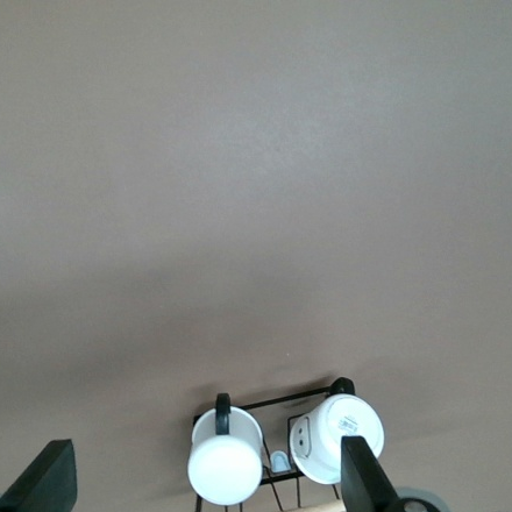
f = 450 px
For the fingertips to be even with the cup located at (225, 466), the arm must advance 0.330 metres.
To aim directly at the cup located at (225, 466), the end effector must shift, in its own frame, down.
